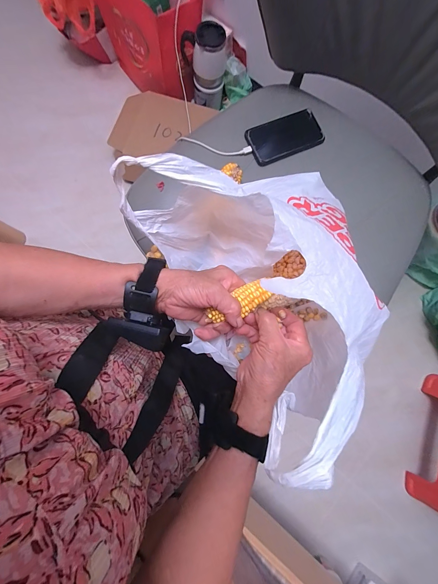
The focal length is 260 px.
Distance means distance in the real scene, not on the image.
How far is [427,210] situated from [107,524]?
0.601m

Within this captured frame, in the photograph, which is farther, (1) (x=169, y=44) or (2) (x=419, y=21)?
(1) (x=169, y=44)

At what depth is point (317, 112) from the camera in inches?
18.77

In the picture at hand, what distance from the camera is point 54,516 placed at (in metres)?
0.146

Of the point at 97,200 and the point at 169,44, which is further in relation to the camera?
the point at 97,200

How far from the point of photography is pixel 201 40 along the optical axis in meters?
0.729

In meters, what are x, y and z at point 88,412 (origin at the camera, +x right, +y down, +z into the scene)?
(-0.126, 0.116, 0.248)

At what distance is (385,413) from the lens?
0.819 m

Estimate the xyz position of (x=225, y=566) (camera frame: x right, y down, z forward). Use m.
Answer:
(0.005, 0.233, 0.219)

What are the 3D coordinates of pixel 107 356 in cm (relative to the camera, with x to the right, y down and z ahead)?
(-12.3, 7.2, 28.5)

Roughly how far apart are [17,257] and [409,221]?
1.867ft

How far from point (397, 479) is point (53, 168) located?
58.48 inches

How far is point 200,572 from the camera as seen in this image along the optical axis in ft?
0.697

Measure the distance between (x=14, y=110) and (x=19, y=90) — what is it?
4.77 inches

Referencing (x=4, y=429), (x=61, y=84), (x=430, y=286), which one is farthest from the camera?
(x=61, y=84)

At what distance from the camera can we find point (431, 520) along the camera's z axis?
2.481 ft

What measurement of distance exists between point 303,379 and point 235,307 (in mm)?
142

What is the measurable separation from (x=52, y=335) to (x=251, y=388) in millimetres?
218

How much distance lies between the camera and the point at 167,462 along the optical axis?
0.335 metres

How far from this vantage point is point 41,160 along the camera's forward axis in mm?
896

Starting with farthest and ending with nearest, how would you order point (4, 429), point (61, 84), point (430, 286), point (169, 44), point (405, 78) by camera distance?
point (61, 84), point (430, 286), point (169, 44), point (405, 78), point (4, 429)

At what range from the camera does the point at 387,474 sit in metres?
0.775
